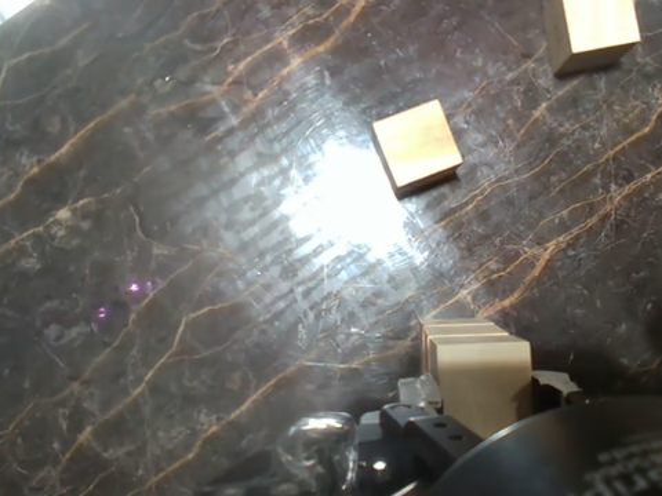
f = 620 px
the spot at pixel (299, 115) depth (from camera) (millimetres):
295
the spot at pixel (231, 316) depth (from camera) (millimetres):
293
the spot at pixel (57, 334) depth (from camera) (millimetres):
299
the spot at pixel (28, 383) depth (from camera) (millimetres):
299
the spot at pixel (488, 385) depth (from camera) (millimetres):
179
